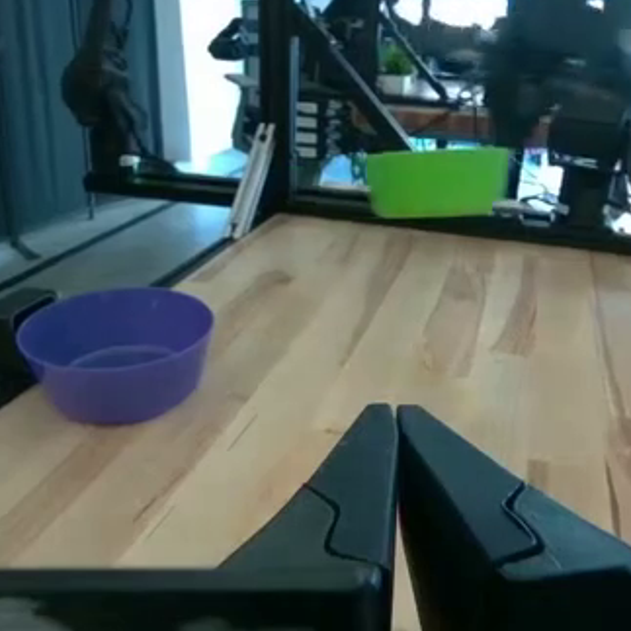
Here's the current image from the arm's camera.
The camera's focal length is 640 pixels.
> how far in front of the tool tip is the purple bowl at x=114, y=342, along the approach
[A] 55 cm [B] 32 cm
B
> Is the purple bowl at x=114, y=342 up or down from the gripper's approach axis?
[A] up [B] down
B
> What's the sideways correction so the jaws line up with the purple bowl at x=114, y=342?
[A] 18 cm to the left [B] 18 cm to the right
A
